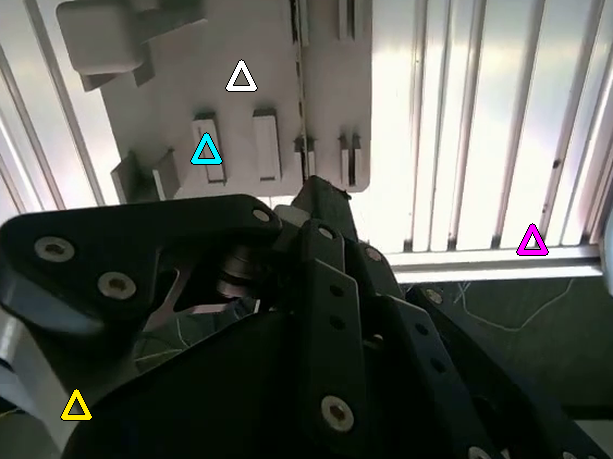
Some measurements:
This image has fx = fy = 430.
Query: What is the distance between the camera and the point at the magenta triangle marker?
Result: 396 mm.
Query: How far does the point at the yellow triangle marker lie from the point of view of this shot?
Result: It's roughly 66 mm from the lens.
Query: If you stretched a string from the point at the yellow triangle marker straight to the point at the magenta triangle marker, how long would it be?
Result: 410 mm
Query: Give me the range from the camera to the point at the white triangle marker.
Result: About 317 mm from the camera.
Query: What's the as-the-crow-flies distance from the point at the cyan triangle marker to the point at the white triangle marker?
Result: Estimated: 63 mm.
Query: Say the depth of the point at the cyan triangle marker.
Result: That's 339 mm.
